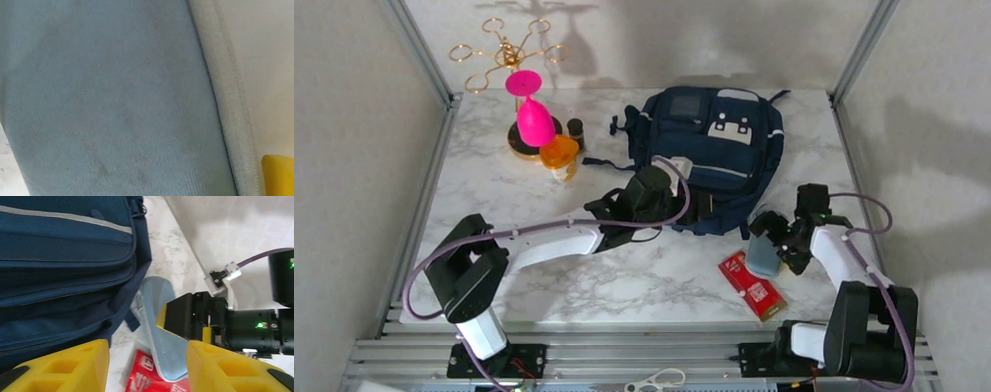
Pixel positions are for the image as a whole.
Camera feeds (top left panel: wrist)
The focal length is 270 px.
To center the case @ (106, 70) on the gripper's axis, what sideways and vertical motion is required? In mm, please. Return JSON. Use signs: + is right and up. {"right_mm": -7, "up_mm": 34}
If we only count the gripper's forward direction, how far is the case @ (106, 70) from the fingertips? In mm, please. Return JSON. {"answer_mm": 7}
